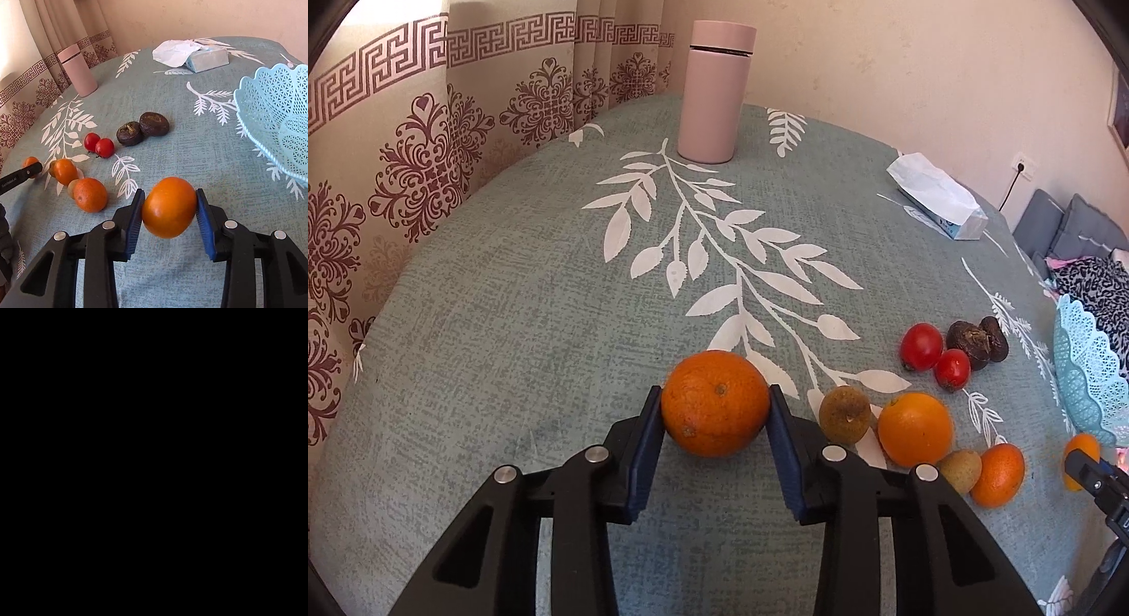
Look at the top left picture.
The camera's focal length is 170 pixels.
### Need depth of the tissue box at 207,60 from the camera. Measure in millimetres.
Estimated at 310 mm.

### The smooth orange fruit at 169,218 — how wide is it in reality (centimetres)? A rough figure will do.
It measures about 3 cm.

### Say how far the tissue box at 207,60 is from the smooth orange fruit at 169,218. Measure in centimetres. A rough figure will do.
The distance is about 33 cm.

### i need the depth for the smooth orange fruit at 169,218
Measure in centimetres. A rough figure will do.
I'd say 9 cm.

